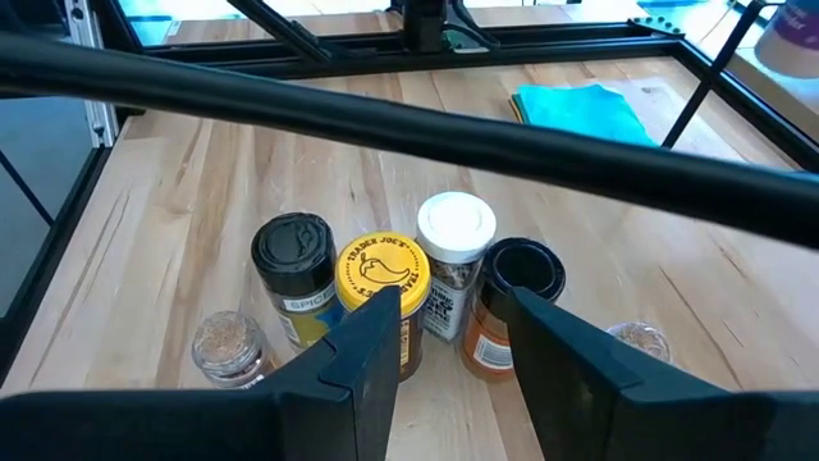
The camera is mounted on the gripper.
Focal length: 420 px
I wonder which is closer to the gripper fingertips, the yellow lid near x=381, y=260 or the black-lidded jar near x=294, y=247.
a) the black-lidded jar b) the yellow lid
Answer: b
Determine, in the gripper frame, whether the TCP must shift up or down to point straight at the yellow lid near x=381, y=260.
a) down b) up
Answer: a
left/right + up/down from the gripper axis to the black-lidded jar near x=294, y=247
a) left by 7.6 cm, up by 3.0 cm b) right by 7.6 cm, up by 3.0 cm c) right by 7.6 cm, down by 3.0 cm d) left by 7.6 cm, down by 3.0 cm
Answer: d
